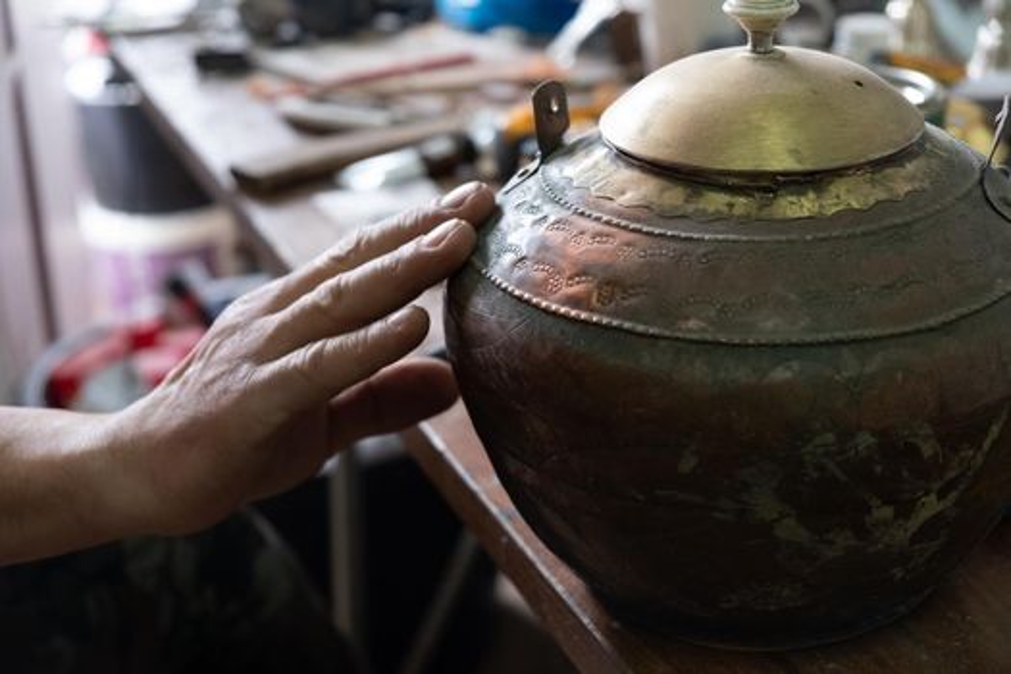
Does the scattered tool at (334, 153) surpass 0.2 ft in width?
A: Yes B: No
B
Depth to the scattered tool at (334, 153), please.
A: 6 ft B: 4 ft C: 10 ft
A
